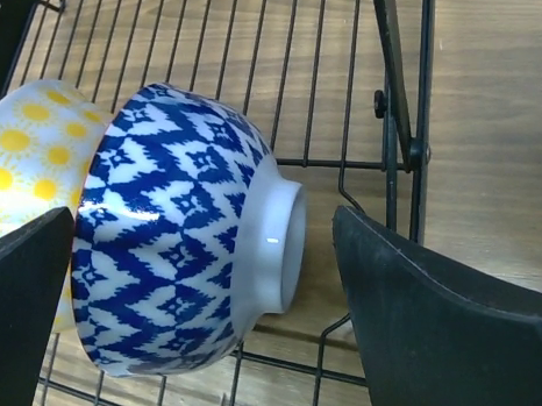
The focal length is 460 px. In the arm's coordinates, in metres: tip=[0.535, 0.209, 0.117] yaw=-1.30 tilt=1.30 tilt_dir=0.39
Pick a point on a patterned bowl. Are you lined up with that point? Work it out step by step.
Patterned bowl: at (189, 242)
Spot straight below the gripper: (200, 217)
Error right in the picture ≈ 0.002 m
Error up in the picture ≈ -0.010 m
Picture right, in the arm's axes = (cos(yaw), sin(yaw)) = (cos(-1.30), sin(-1.30)) = (0.267, -0.964)
Picture up, in the arm's axes = (-sin(yaw), cos(yaw)) = (0.964, 0.267)
Move = error right × picture right + error up × picture up = 0.002 × (0.267, -0.964) + (-0.010) × (0.964, 0.267) = (-0.009, -0.005) m
New position = tip + move = (0.535, 0.209) + (-0.009, -0.005) = (0.526, 0.204) m
Distance to move = √((-0.009)² + (-0.005)²) = 0.010 m
Lined up (within 0.02 m)? 0.010 < 0.02, so yes
